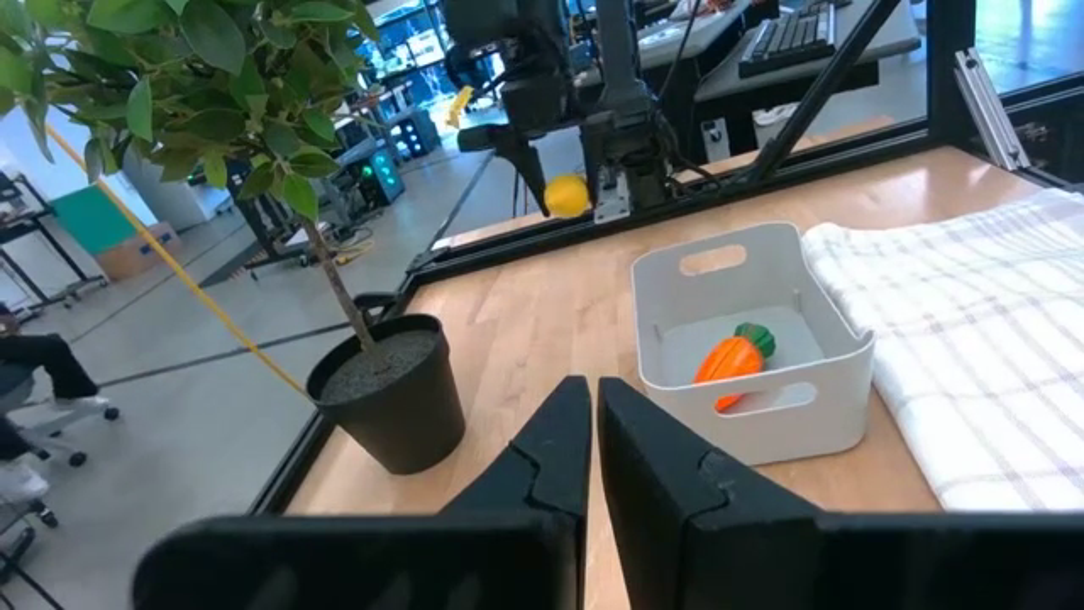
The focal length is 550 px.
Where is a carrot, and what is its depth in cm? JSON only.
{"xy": [742, 349], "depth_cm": 40.5}
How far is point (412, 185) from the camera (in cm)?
508.3
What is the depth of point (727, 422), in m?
0.337
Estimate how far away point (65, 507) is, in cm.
229.9
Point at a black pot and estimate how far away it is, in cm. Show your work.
Pixel: (403, 421)
Endpoints: (340, 426), (451, 371)
Span in pixels = √((451 − 340)² + (426 − 371)²) = 124 px
True span ≈ 9.5 cm
Depth = focal length × true span / span in pixels = 550 × 9.5 / 124 = 42.1 cm
